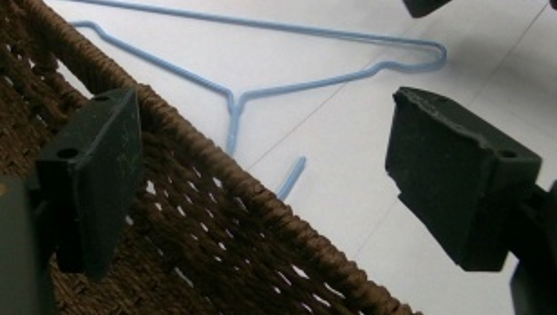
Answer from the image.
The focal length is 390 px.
<question>Give me the range from the camera to point (x=140, y=236). (Unit: cm) Return JSON.</question>
<answer>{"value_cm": 23.1}</answer>
<question>What's the distance between point (x=158, y=55) and point (x=539, y=8) (cm)? Return JSON.</question>
<answer>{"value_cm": 45.4}</answer>
<question>Report the depth value at point (x=161, y=129). (Unit: cm) Return JSON.</question>
<answer>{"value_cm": 15.4}</answer>
